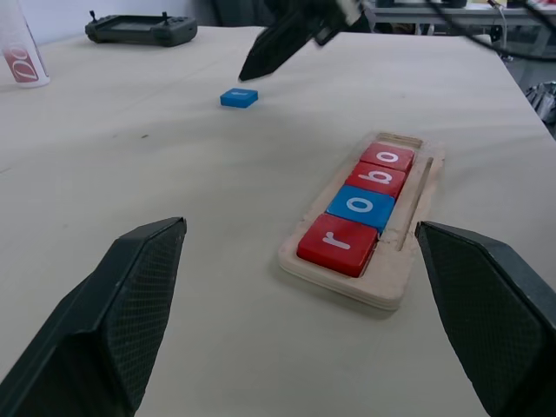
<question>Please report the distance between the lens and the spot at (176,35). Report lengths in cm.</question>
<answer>About 55.4 centimetres</answer>
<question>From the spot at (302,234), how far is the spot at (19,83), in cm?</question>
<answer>About 42.6 centimetres</answer>
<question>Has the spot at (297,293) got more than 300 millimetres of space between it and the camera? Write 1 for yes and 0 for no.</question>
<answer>0</answer>
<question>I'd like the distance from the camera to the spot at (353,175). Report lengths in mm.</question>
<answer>About 200 millimetres</answer>
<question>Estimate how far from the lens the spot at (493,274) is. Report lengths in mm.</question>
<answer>About 67 millimetres</answer>
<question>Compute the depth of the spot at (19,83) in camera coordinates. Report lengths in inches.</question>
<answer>About 15.6 inches</answer>
